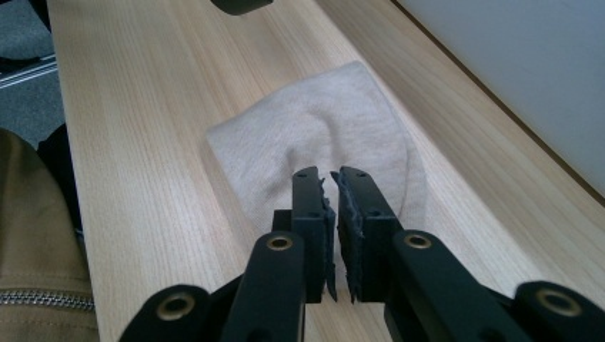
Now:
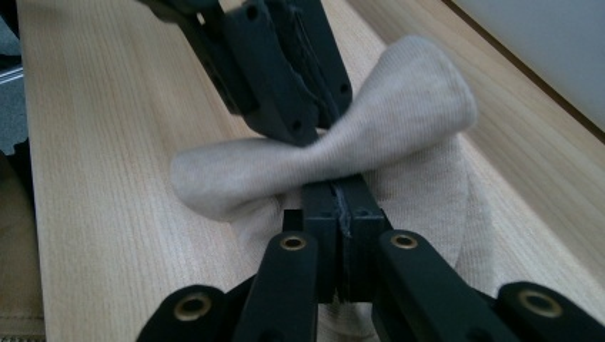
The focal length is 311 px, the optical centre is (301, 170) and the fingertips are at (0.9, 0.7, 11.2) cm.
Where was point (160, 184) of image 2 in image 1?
[176, 169]
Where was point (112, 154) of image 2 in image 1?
[136, 145]
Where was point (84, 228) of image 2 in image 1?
[117, 204]
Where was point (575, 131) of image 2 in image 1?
[510, 128]
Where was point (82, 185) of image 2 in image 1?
[113, 169]
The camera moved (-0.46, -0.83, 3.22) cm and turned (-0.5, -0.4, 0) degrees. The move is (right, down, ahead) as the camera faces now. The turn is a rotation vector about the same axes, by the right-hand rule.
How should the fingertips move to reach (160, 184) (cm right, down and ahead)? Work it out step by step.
In image 1: (176, 169)
Lens distortion: small
With the camera's turn undone = (176, 169) rotated by (0.5, 0.4, 0) degrees = (179, 166)
Parallax in x = 179 - 160 = 19 px
Pixels from centre = 179 - 301 = -122 px
Depth = (focal length × move right - pixels from centre × move ahead) / parallax = (311 × (-0.46) - (-122) × 3.22) / 19 = (-143.06 - (-392.84)) / 19 = 249.78 / 19 = 13.1 cm
Right of the camera = (x - centre x) × depth / focal length = (160 - 301) × 13.1 / 311 = -5.9 cm
Down from the camera = (y - centre y) × depth / focal length = (184 - 170) × 13.1 / 311 = 0.6 cm
Offset = (right, down, depth) - fingertips = (-5.9, 0.6, 13.1) - (0.9, 0.7, 11.2) = (-6.8, -0.1, 1.9) cm
Between the fingers? no
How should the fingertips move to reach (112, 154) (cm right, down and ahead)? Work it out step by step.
In image 1: (136, 145)
Lens distortion: small
With the camera's turn undone = (136, 145) rotated by (0.5, 0.4, 0) degrees = (139, 142)
Parallax in x = 139 - 112 = 27 px
Pixels from centre = 139 - 301 = -162 px
Depth = (focal length × move right - pixels from centre × move ahead) / parallax = (311 × (-0.46) - (-162) × 3.22) / 27 = (-143.06 - (-521.64)) / 27 = 378.58 / 27 = 14.0 cm
Right of the camera = (x - centre x) × depth / focal length = (112 - 301) × 14.0 / 311 = -8.5 cm
Down from the camera = (y - centre y) × depth / focal length = (154 - 170) × 14.0 / 311 = -0.7 cm
Offset = (right, down, depth) - fingertips = (-8.5, -0.7, 14.0) - (0.9, 0.7, 11.2) = (-9.4, -1.4, 2.8) cm
Between the fingers? no
